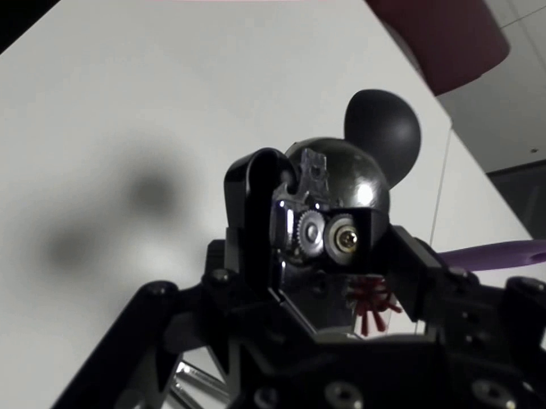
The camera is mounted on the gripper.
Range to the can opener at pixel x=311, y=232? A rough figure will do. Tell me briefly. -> Around 16 centimetres.
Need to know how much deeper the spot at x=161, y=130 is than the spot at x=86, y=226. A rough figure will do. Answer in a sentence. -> The spot at x=161, y=130 is 8 centimetres farther back.
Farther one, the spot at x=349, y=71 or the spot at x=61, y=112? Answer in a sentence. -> My answer is the spot at x=349, y=71.
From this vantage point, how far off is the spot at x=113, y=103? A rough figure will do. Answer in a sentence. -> That's 42 centimetres.
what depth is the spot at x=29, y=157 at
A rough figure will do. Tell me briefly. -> 36 centimetres, roughly.
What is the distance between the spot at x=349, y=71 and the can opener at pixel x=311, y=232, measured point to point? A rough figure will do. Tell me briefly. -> Close to 65 centimetres.
